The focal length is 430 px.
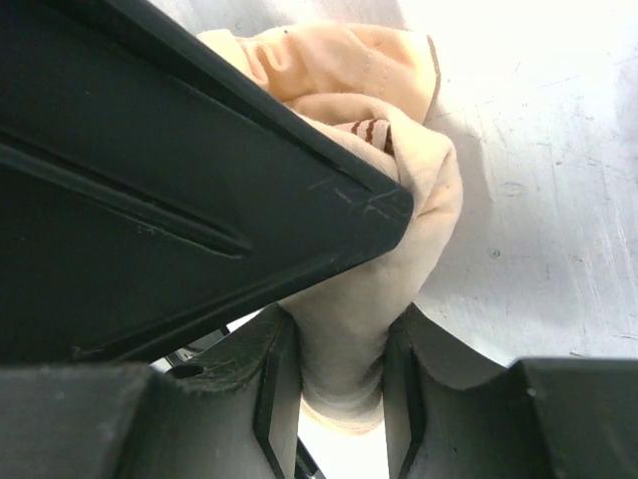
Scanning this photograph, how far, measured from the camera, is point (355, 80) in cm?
10.1

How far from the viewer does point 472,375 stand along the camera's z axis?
6.9 cm

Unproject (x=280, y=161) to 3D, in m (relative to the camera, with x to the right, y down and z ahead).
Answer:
(-0.006, -0.013, 0.072)

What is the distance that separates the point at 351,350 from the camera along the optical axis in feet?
0.355

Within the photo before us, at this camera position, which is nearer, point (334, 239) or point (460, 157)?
point (334, 239)

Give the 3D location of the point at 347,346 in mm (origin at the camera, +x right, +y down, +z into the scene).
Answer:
(7, 27, 107)

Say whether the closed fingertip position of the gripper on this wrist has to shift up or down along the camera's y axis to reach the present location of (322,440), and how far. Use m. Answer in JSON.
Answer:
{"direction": "down", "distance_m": 0.118}

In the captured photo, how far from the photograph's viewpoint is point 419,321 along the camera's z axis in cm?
10.3

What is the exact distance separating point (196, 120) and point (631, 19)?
0.076 meters

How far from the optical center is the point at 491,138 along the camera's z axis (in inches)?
3.94

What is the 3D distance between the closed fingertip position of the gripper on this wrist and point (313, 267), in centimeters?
7.2

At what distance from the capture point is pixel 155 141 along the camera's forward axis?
64 mm

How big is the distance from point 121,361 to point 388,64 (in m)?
0.082

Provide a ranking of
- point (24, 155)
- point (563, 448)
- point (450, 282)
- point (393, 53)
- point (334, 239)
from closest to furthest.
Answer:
point (563, 448) → point (24, 155) → point (334, 239) → point (393, 53) → point (450, 282)

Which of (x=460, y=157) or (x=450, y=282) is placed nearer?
(x=460, y=157)

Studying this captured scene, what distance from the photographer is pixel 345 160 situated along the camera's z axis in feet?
0.247

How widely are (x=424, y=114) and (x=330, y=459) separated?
274 mm

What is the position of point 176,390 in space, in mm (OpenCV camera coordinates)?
(-13, 14, 42)

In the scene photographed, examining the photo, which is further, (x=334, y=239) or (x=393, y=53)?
(x=393, y=53)

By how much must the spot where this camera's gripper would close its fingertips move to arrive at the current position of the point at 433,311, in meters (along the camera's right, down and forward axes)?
(0.032, 0.007, -0.001)

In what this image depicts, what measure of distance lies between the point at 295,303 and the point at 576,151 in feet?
0.237

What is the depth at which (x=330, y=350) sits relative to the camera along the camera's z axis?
0.109 m

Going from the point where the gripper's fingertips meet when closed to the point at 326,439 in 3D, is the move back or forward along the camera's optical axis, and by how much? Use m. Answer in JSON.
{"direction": "forward", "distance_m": 0.137}

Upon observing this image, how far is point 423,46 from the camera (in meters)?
0.098

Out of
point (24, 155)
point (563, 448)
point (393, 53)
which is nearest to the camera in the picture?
point (563, 448)

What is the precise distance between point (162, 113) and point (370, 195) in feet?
0.122
